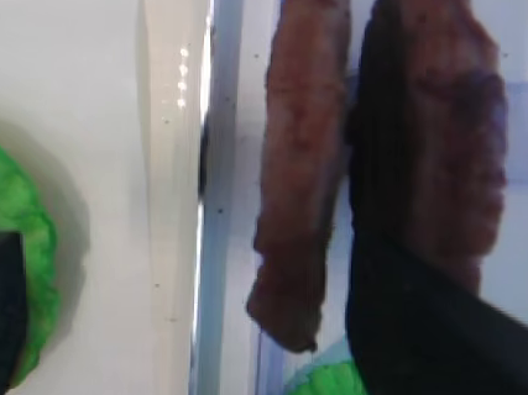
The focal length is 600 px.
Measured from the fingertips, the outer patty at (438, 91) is 2.3 in away.
